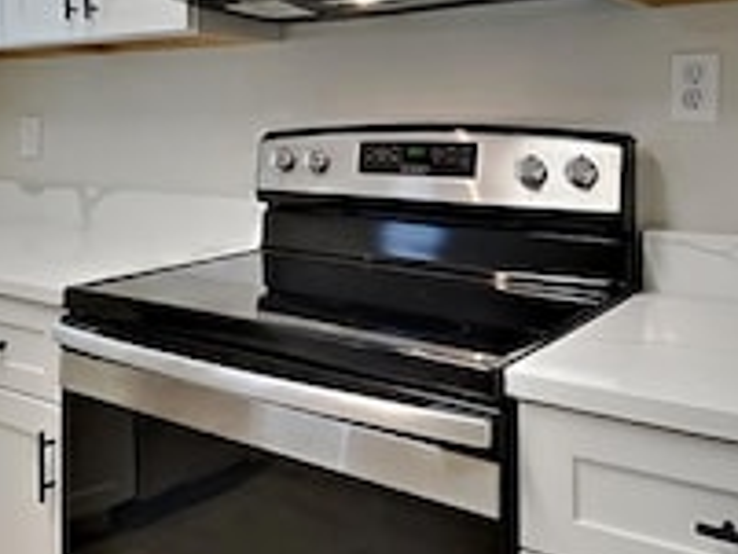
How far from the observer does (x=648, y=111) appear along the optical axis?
5.58 feet

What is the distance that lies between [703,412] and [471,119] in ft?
3.05

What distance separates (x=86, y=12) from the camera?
199 centimetres

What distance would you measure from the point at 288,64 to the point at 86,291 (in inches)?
30.8

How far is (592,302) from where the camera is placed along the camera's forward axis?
1557 millimetres

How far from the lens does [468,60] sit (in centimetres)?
186

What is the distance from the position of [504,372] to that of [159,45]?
4.66 feet

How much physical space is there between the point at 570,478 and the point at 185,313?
590mm

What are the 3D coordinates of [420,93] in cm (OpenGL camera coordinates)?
(9, 38, -192)

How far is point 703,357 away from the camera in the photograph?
1.25 metres

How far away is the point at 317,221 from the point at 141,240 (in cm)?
55

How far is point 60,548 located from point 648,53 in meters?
1.34

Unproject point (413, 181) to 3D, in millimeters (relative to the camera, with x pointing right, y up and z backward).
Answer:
(71, 187, -1808)

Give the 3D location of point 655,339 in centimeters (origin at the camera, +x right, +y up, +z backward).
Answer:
(36, -7, -134)

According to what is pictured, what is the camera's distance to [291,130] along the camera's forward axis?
2.05 meters

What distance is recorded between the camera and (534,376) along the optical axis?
3.78ft

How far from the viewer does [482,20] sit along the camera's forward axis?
1826 millimetres

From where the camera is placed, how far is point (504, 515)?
3.89 ft
